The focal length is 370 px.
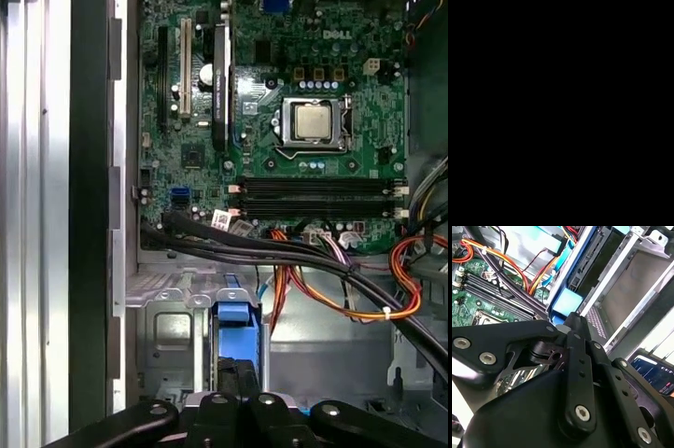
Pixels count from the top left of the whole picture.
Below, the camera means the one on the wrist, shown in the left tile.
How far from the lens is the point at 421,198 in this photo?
33.4cm

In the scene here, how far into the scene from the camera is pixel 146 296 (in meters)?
0.202

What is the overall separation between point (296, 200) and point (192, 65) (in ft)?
0.503

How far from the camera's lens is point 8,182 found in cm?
34.8

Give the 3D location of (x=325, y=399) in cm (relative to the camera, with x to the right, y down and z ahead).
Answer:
(9.9, 16.9, 35.5)

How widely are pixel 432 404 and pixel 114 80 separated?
336mm

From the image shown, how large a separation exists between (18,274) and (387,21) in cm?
42.2

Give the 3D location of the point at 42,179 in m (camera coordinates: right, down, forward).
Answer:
(-0.176, -0.043, 0.351)

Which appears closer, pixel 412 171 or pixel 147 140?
pixel 147 140

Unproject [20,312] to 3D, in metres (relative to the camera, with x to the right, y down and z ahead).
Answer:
(-0.198, 0.085, 0.349)

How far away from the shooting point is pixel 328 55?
34.3 cm

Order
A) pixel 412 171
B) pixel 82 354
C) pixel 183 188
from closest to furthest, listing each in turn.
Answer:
pixel 82 354, pixel 183 188, pixel 412 171

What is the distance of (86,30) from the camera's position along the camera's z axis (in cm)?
18.0

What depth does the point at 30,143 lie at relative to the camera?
351mm

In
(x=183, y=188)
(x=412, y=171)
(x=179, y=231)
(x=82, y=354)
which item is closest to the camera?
(x=82, y=354)

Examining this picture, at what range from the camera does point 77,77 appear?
0.587 ft

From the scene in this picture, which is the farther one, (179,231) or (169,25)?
(169,25)

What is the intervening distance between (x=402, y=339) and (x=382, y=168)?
5.95 inches

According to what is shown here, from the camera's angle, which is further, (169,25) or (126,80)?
(169,25)

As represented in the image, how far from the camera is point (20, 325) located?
0.348 m

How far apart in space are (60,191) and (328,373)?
0.313 meters

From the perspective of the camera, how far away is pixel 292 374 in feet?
1.160

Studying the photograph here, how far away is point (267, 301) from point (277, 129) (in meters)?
0.157
